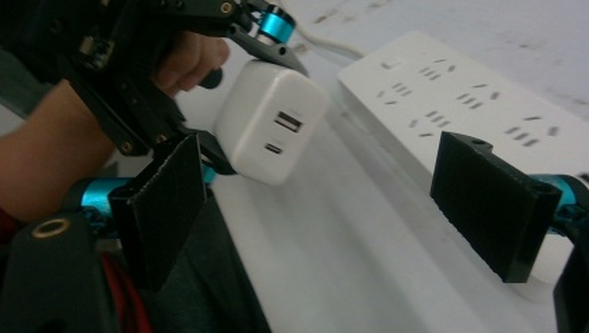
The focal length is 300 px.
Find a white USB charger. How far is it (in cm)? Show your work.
Position in the image: (277, 103)
Edge pixels: (241, 174), (293, 71)
Size in the image = √((293 - 241)² + (174 - 71)²) = 115 px
Physical size ≈ 4.8 cm
Depth = focal length × physical size / size in the image = 300 × 4.8 / 115 = 12.5 cm
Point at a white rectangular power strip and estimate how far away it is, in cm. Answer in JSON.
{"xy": [425, 92], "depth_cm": 22.5}
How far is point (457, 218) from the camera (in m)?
0.097
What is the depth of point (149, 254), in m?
0.074
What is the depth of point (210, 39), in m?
0.210
